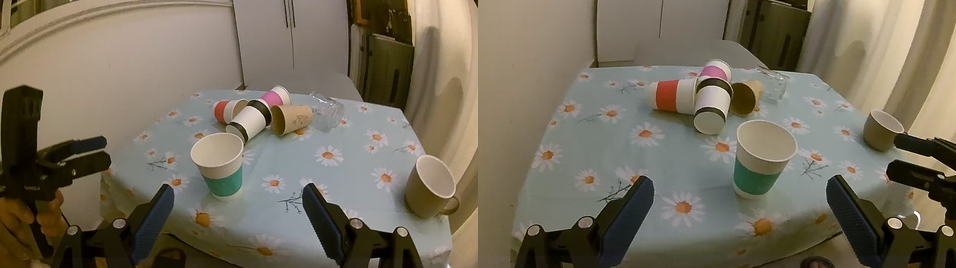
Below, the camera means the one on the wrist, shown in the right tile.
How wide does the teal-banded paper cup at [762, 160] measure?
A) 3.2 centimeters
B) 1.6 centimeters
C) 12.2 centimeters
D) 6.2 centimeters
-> D
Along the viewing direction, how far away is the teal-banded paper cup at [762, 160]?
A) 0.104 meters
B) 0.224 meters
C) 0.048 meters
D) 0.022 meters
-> B
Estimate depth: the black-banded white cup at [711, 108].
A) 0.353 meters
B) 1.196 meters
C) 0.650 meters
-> A
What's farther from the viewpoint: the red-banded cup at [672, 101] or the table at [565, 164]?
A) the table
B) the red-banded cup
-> B
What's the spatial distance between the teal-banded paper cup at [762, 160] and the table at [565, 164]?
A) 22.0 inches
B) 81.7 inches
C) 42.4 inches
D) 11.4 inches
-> D
